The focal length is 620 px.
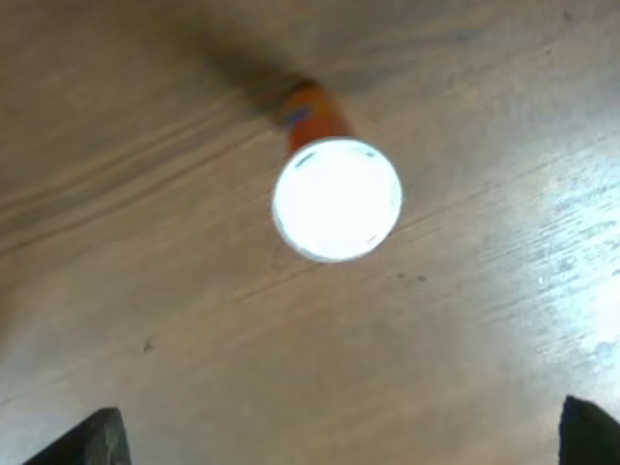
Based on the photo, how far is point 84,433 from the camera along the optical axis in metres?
0.082

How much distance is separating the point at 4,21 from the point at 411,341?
0.842ft

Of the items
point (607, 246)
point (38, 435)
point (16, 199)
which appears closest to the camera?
point (16, 199)

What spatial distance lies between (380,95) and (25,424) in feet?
0.878

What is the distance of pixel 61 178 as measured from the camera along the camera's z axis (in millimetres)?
300

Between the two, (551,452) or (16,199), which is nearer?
(16,199)

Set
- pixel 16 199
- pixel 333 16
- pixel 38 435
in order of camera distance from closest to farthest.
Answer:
1. pixel 333 16
2. pixel 16 199
3. pixel 38 435

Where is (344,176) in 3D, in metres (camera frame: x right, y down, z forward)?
(0.009, -0.015, 0.164)

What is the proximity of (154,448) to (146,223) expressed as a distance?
0.458 ft

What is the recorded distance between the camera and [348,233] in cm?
17.0

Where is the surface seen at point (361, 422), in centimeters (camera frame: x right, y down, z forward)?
(3.0, 11.0, 35.9)

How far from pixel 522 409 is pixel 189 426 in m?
0.195

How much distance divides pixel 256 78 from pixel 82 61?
3.14 inches

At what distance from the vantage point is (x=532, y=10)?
281 millimetres

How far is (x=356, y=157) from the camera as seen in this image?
162 mm

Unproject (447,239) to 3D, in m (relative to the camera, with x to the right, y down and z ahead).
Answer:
(0.072, 0.003, 0.321)

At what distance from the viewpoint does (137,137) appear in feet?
0.965

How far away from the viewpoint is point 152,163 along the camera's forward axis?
0.299m

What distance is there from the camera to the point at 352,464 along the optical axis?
14.56 inches

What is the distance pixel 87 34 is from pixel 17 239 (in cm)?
10.9

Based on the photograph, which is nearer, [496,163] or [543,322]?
[496,163]

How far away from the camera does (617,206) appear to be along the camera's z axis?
0.319 metres

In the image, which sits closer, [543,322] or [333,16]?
[333,16]
